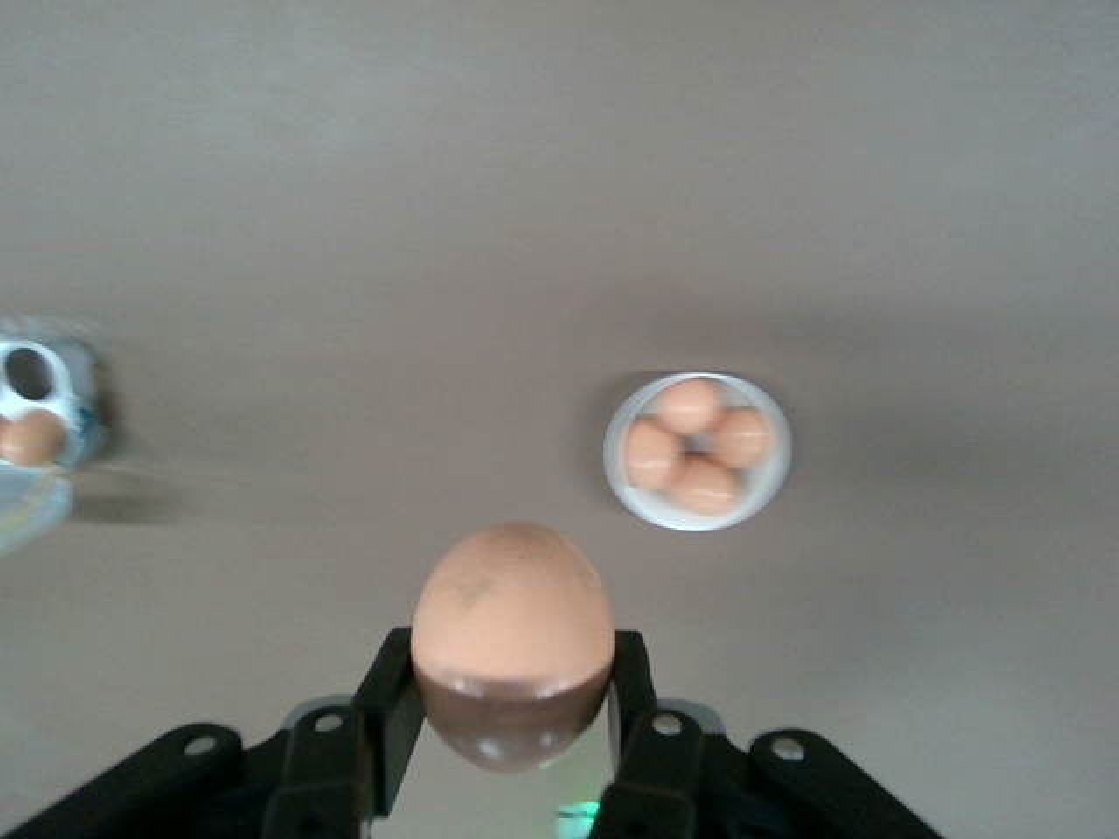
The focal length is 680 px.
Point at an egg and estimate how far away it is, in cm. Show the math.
Pixel: (511, 609)
Edges: (513, 525), (513, 771)
Size in the image = 771 - 525 = 246 px
Real size ≈ 5.1 cm
Depth = focal length × real size / size in the image = 680 × 5.1 / 246 = 14.1 cm
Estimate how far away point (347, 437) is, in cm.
52.5
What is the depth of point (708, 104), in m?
0.44
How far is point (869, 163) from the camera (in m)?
0.44
